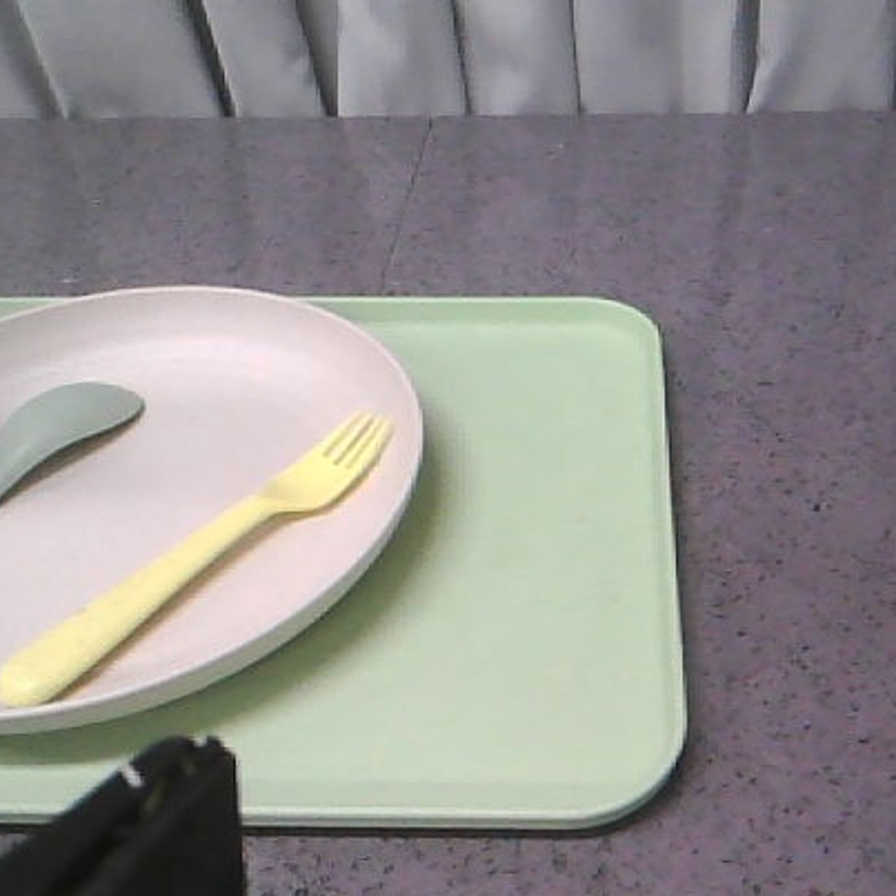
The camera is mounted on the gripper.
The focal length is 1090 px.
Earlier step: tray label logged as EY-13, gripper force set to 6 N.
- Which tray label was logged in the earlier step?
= The tray label logged was EY-13.
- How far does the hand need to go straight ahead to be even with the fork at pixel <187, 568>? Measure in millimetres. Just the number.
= 243
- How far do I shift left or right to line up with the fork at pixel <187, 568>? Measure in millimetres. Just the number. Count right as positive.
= -130
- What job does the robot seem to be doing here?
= Arranging or clearing tableware on a tray.
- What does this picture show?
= It shows a yellow fork and a gray-green utensil on a pale plate, set on a green tray, with a black gripper at the edge of the view.
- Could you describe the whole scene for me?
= A pale pinkish-white plate sits on a light green tray, with a yellow fork and a gray-green utensil lying on it. The tray rests on a speckled purplish-gray surface with a pleated gray curtain behind it. Part of a black gripper shows at the lower left.
